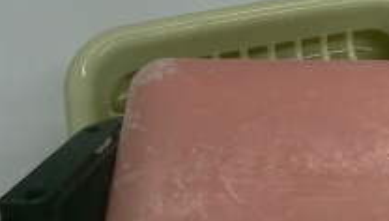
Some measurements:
> Can you tell if the pale green soap dish at [261, 33] is closer to the camera than the spot at [221, 187]?
[A] Yes
[B] No
[B]
> Distance of the pink soap bar at [316, 195] from the lens?
[A] 3.1 cm
[B] 0.7 cm
[C] 6.7 cm
[D] 1.5 cm
[C]
> depth from camera for the spot at [362, 173]
[A] 11.0 cm
[B] 4.2 cm
[C] 6.8 cm
[C]
> The spot at [19, 141] and the spot at [102, 94]: which one is nearer to the camera?
[A] the spot at [19, 141]
[B] the spot at [102, 94]
[B]
> I'd like the distance from the camera to the spot at [285, 115].
[A] 7.5 cm
[B] 4.5 cm
[A]
> The spot at [373, 100] is less than 4 cm from camera, true?
[A] Yes
[B] No
[B]
